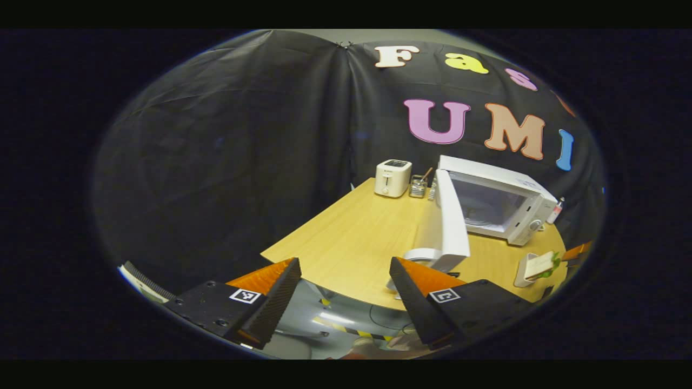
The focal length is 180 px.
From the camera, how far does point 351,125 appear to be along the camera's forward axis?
85.6 cm

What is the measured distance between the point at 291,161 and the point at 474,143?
800 millimetres

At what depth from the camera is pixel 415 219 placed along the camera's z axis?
0.573m

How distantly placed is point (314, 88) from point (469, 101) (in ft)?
2.285

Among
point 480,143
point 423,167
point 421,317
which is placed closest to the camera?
point 421,317

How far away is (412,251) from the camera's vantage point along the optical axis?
20.9cm

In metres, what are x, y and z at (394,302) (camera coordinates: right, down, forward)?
(0.098, 0.239, 0.275)

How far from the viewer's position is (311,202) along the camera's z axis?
774 mm

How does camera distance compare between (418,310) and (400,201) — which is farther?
(400,201)

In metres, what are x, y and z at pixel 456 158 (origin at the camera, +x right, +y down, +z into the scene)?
(0.445, -0.177, 0.582)

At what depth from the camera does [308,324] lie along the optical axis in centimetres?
59.1

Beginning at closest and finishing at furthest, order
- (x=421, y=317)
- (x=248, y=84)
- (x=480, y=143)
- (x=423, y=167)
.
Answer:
(x=421, y=317)
(x=248, y=84)
(x=480, y=143)
(x=423, y=167)

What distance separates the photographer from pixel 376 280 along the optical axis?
336mm

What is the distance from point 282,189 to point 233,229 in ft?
0.828

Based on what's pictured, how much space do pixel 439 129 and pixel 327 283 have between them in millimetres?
810

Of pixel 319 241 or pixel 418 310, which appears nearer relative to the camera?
pixel 418 310

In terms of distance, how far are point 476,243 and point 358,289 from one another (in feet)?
1.354

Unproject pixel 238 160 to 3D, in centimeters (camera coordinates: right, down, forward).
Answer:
(-33.5, -12.8, 45.1)

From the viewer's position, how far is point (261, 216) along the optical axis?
0.575 metres

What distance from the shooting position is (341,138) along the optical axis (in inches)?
33.55

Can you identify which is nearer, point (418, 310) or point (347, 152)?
point (418, 310)

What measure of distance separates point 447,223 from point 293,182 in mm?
589

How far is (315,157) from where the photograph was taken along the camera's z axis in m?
0.719
